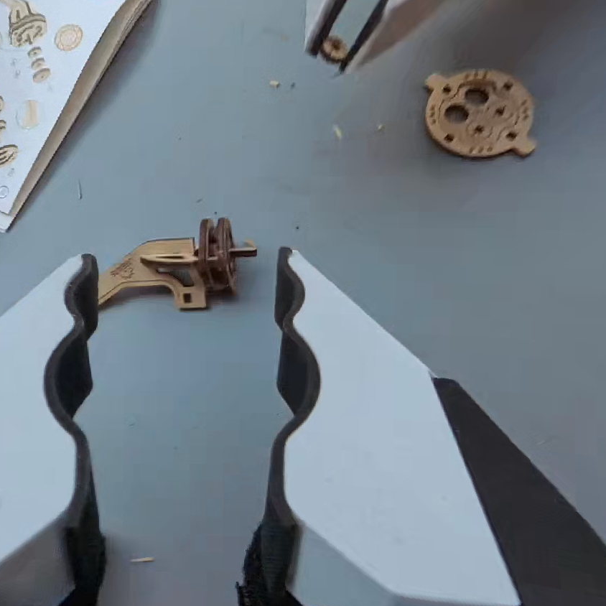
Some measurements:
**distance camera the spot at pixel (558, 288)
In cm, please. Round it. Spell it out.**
Twenty-four centimetres

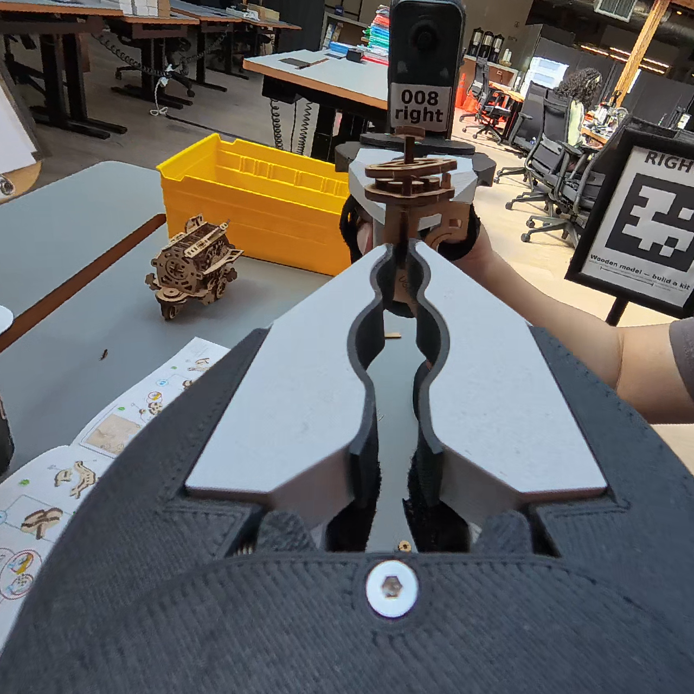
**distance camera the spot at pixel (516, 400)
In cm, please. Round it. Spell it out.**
Eight centimetres

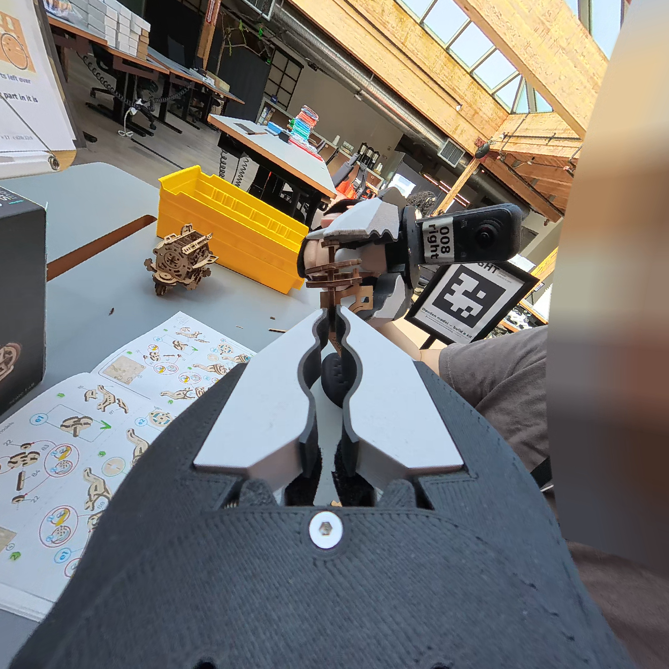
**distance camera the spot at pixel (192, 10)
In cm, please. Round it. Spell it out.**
Four hundred ninety-six centimetres

